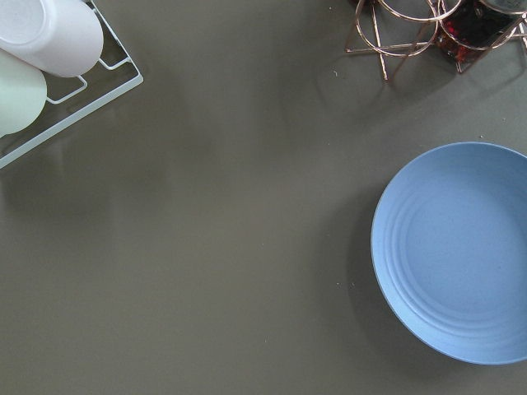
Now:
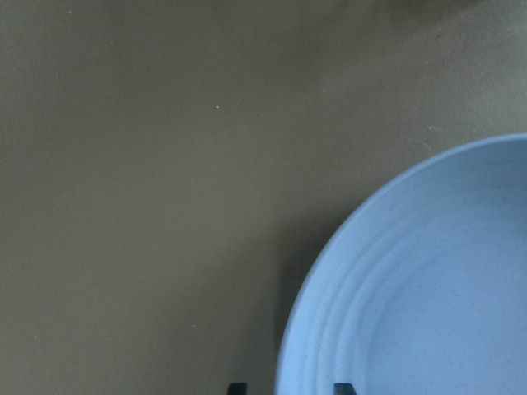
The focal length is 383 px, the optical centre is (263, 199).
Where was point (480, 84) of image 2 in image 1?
[440, 125]
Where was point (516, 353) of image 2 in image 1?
[472, 239]
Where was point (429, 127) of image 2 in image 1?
[420, 145]
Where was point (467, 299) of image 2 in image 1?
[446, 217]
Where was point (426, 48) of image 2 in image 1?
[414, 112]
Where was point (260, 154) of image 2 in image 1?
[349, 161]
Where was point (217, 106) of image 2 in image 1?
[329, 143]
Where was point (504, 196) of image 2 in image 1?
[456, 171]
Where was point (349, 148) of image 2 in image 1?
[386, 156]
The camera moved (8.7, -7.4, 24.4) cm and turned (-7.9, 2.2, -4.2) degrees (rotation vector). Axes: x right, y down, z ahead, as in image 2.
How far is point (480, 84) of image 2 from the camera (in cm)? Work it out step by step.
Same point in image 1: (440, 125)
Lens distortion: small
Without the rotation = (440, 125) rotated by (7.9, -2.2, 4.2) degrees = (435, 83)
Disparity in x = 435 - 480 = -45 px
Pixels from centre = 435 - 263 = 172 px
Depth = (focal length · move right - pixels from centre · move ahead) / disparity = (383 · 8.7 - 172 · 24.4) / (-45) = (3332.1 - 4196.8) / (-45) = -864.7 / (-45) = 19.2 cm
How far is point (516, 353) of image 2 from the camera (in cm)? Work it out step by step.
Same point in image 1: (472, 239)
Lens distortion: small
Without the rotation = (472, 239) rotated by (7.9, -2.2, 4.2) degrees = (450, 200)
Disparity in y = 200 - 353 = -153 px
Pixels from centre = 200 - 199 = 1 px
Depth = (focal length · move down - pixels from centre · move ahead) / disparity = (383 · (-7.4) - 1 · 24.4) / (-153) = (-2834.2 - 24.4) / (-153) = -2858.6 / (-153) = 18.7 cm
